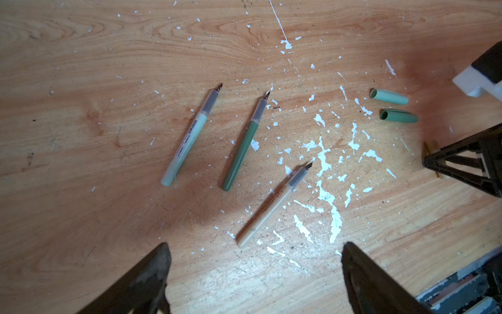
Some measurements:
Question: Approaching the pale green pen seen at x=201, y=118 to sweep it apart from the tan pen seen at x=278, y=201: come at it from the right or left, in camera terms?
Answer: right

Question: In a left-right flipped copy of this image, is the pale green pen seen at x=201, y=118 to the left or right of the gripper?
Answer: right

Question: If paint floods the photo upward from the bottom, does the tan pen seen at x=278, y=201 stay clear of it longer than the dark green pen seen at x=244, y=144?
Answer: no

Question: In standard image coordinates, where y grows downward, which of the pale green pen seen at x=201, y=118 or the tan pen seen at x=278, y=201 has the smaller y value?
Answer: the pale green pen

